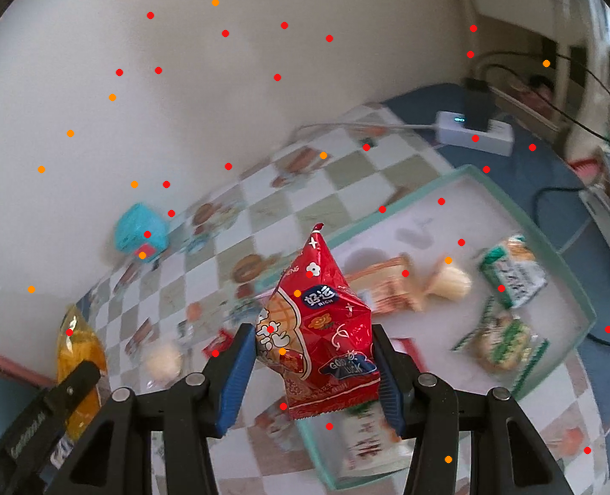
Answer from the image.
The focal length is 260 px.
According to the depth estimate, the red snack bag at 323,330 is 0.101 metres from the camera.
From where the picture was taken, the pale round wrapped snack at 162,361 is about 0.280 metres away.
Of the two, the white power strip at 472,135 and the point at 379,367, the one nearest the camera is the point at 379,367.
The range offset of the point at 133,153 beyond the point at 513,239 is 0.166 metres.
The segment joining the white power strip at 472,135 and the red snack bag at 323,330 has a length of 0.348 metres.
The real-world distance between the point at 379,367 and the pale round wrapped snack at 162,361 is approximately 0.304 metres.
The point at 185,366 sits 0.302 metres from the camera.
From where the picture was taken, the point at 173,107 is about 0.335 metres away.
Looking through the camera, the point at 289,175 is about 0.409 metres away.
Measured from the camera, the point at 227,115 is 0.381 metres away.
